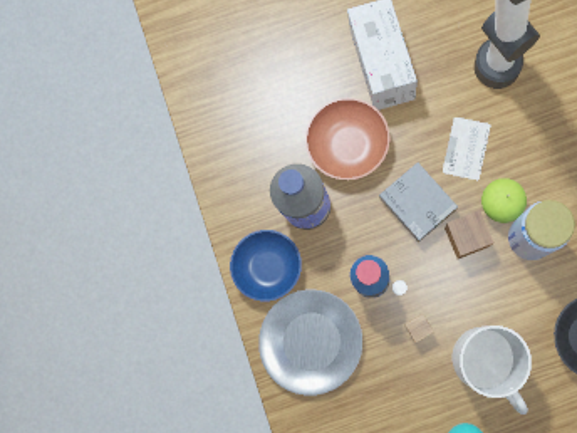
I'm wondering how far the bowl at 348,138 is from the jar at 540,230.
Approximately 31.8 cm.
I'm wondering how far the box at 383,54 is from the surface at 136,46.
Approximately 122.1 cm.
I'm wondering how far the surface at 213,276 is from the card at 467,148.
Approximately 102.0 cm.
I'm wondering how far the surface at 376,307 is from the surface at 453,249.
Approximately 13.7 cm.
I'm wondering how far the surface at 421,338 is from the surface at 296,264.
Approximately 20.3 cm.
